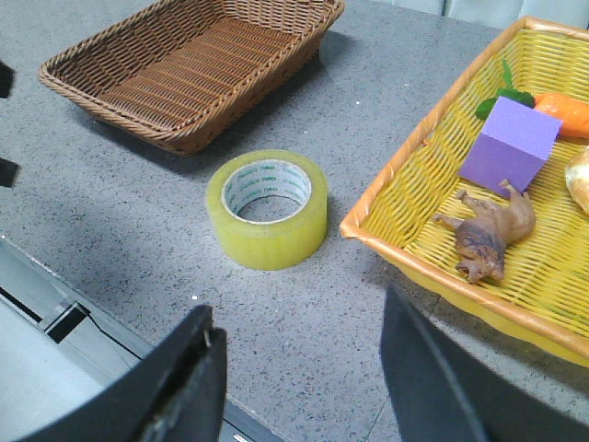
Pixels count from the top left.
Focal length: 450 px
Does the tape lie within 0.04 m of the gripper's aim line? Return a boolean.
False
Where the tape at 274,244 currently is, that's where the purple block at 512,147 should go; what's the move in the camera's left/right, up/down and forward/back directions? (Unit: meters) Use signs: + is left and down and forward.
(0.205, 0.083, -0.015)
